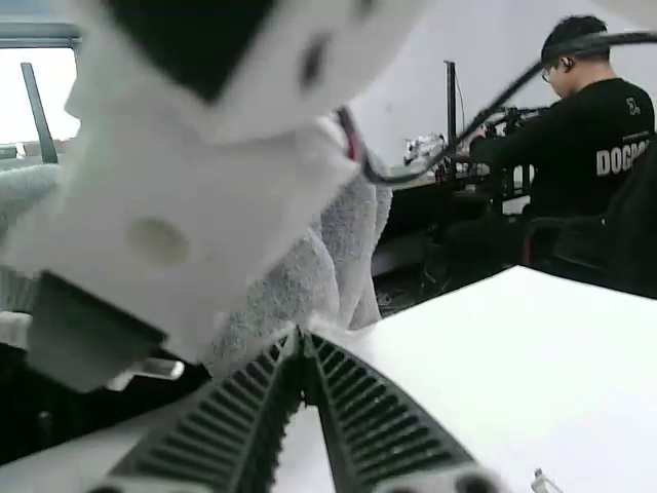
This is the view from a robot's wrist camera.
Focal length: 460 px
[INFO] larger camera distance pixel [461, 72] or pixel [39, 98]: pixel [461, 72]
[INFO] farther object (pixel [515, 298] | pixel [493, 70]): pixel [493, 70]
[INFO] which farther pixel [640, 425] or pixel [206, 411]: pixel [640, 425]
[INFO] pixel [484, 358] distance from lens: 0.518 m
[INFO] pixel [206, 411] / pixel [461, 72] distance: 2.982 m
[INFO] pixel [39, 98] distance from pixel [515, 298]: 1.609 m
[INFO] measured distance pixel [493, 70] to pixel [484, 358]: 2.581 m
